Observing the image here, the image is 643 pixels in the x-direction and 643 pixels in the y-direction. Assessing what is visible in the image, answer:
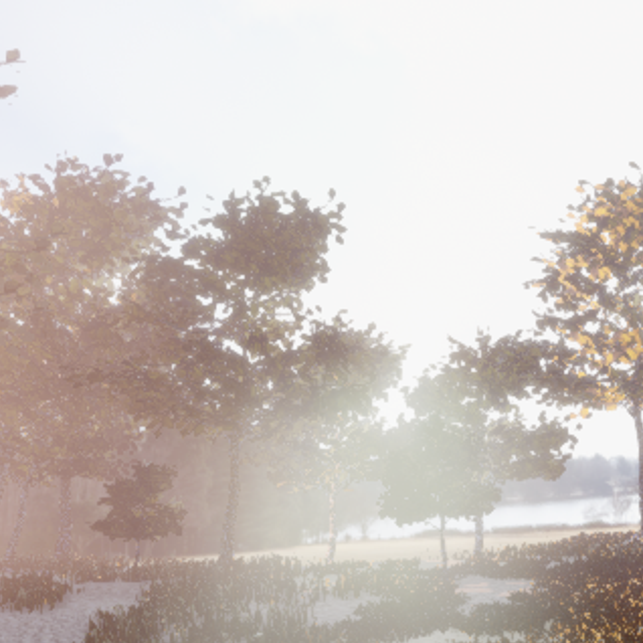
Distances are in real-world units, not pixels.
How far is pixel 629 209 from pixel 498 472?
975 inches

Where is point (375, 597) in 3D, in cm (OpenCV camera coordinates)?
(276, 1376, 3124)

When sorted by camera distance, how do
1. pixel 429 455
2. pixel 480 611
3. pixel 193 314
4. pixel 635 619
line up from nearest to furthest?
1. pixel 635 619
2. pixel 480 611
3. pixel 429 455
4. pixel 193 314

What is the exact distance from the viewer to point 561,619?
22429mm

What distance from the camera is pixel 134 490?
47180mm

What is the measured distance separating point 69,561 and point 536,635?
154ft

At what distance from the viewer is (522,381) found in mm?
54921

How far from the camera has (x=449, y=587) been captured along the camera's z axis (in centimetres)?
2997

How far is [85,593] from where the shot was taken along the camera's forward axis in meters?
40.7

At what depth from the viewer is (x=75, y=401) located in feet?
186

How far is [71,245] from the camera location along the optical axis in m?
59.2

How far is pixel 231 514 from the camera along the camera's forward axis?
45628mm

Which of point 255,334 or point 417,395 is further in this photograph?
point 417,395

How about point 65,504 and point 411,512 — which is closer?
point 411,512

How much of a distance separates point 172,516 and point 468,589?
23446mm

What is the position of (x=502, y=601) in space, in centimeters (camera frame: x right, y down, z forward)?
(820, 1271, 2762)

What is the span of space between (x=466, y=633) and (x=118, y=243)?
47448mm

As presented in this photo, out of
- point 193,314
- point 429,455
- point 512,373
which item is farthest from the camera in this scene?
point 512,373

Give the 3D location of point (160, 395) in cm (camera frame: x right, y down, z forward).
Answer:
(-1074, 531, 4655)

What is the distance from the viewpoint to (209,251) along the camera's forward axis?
1749 inches

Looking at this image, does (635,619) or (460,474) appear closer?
(635,619)

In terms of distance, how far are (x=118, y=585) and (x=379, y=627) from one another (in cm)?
2656

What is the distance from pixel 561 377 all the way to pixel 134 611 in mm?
36997
